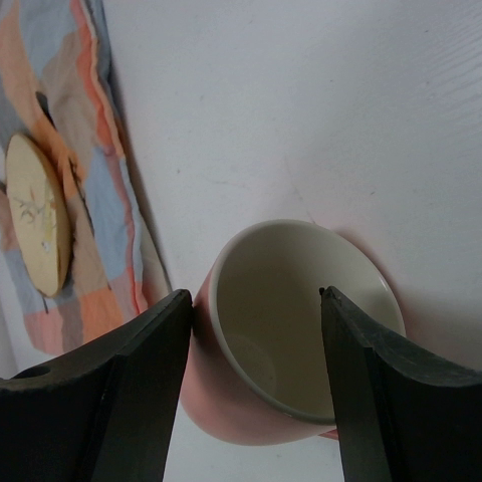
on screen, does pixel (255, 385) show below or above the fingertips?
below

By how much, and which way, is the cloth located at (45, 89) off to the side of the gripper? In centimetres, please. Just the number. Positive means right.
-20.0

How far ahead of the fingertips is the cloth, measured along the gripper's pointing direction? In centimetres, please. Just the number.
26.1

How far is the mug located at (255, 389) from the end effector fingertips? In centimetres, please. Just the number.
3.9

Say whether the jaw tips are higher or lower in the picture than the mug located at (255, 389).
higher

